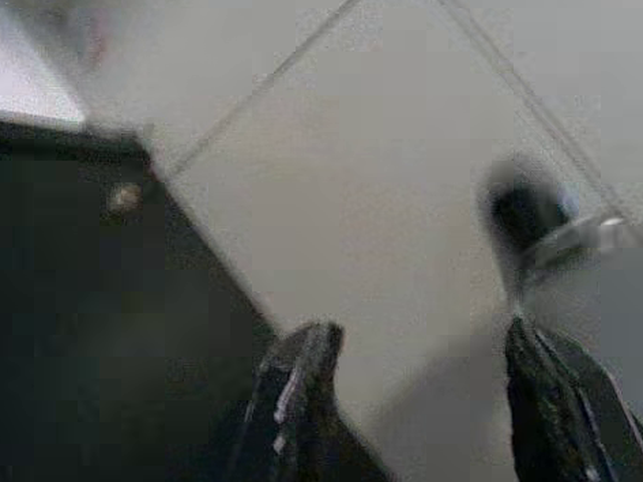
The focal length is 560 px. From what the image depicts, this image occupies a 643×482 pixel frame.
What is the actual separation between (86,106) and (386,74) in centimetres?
38.6

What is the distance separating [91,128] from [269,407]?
0.702m

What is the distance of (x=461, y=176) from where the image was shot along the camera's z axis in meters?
0.595

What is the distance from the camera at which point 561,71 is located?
544 millimetres

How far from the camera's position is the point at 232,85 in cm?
71.4

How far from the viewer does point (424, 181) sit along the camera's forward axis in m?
0.614

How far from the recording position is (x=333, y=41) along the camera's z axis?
652mm

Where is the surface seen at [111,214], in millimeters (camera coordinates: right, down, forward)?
(-242, -31, 648)

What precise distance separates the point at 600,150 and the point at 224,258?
46.2 cm

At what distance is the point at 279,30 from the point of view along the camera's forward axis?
68.1cm

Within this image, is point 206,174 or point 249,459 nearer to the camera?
point 249,459

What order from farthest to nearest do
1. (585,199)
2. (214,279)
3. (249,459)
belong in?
(214,279) > (585,199) > (249,459)

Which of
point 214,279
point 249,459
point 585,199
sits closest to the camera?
point 249,459

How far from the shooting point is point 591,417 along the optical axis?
0.078 metres

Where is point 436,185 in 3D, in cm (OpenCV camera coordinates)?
(12.7, -6.1, 60.8)

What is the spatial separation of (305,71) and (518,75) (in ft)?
0.813

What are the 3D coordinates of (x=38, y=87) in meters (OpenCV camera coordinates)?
(-0.345, -0.187, 0.690)

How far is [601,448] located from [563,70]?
1.805 feet

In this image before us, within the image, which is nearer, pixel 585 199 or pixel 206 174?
pixel 585 199

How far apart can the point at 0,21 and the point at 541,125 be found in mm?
634

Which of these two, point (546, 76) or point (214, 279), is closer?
point (546, 76)

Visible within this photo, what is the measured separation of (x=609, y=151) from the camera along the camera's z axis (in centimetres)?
52.9

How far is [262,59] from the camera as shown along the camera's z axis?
2.275 feet
